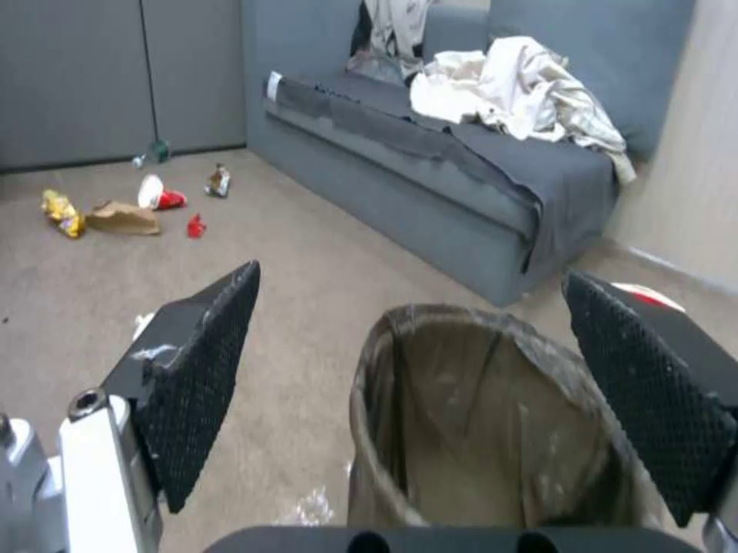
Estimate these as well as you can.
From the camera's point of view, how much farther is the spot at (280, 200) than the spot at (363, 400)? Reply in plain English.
by 1.04 meters
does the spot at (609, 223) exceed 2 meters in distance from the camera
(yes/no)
no
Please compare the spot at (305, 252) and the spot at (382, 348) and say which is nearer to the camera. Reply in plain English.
It looks like the spot at (382, 348) is nearer.
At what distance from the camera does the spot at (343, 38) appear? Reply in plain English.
I'd estimate 1.75 meters.
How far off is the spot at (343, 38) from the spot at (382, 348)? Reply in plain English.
It comes to 1.66 meters.
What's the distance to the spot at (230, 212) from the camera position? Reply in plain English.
Roughly 1.24 meters from the viewpoint.
